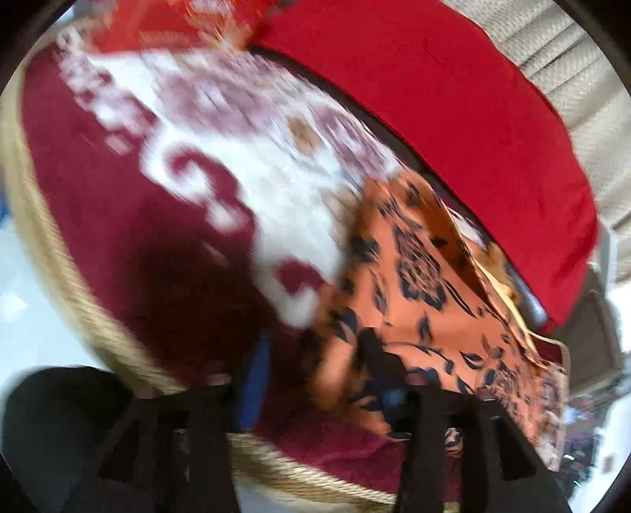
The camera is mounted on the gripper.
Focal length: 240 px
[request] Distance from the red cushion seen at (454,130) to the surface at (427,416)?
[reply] ~53.6 cm
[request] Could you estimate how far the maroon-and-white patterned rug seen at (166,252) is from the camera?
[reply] ~10.2 cm
